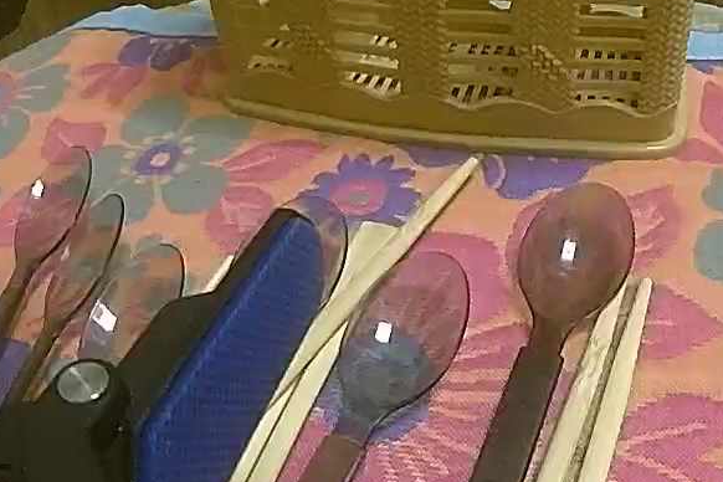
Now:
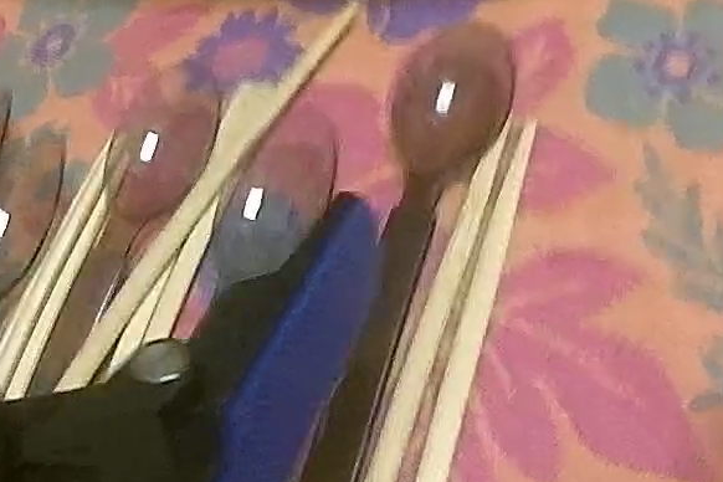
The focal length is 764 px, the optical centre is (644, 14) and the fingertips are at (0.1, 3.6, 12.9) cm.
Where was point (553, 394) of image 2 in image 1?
out of view
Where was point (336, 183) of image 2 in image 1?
[466, 325]
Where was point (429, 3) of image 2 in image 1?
[542, 164]
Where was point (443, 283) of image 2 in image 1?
[569, 420]
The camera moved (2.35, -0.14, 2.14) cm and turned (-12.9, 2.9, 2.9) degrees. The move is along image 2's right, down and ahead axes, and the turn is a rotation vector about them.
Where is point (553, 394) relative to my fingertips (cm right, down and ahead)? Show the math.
Match in image 1: out of view, so can't triangulate
Estimated depth: about 15.2 cm
Right of the camera: about -2.0 cm
Down from the camera: about 8.3 cm
Offset = (right, down, depth) - fingertips = (-2.0, 8.3, 15.2) - (0.1, 3.6, 12.9) = (-2.1, 4.7, 2.3) cm
Would closing now pinch that exact spot? no
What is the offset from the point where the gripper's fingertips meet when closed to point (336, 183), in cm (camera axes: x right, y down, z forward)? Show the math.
Match in image 1: (466, 325)
Lens distortion: too large to triangulate
Estimated depth: about 19.0 cm
Right of the camera: about -8.3 cm
Down from the camera: about 4.5 cm
Offset = (right, down, depth) - fingertips = (-8.3, 4.5, 19.0) - (0.1, 3.6, 12.9) = (-8.4, 0.9, 6.1) cm
Would closing now pinch that exact spot? no
